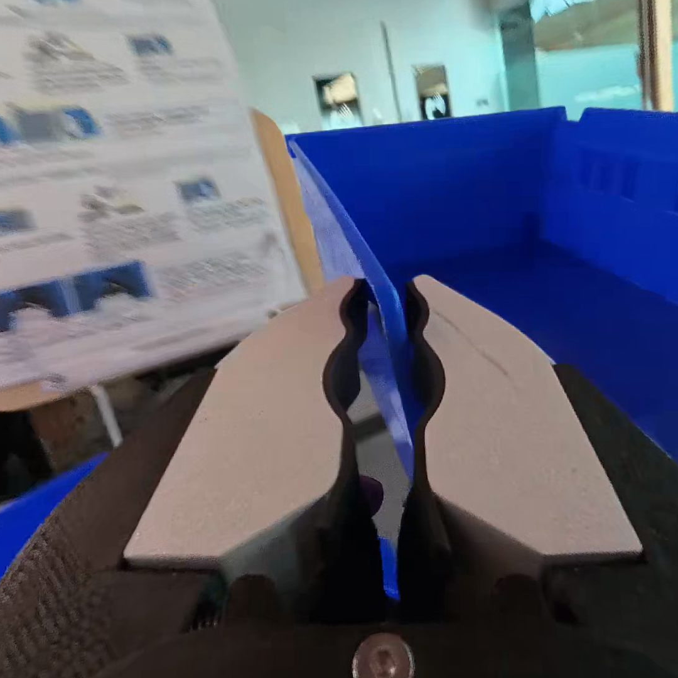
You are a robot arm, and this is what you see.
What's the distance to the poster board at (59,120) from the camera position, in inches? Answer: 18.7 in
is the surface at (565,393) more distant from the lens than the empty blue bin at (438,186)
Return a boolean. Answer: False
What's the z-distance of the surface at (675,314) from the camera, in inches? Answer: 10.1 in
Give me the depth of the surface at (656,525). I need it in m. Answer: 0.064 m
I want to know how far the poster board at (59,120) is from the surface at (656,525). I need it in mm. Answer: 548 mm
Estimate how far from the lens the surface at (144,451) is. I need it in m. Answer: 0.082 m
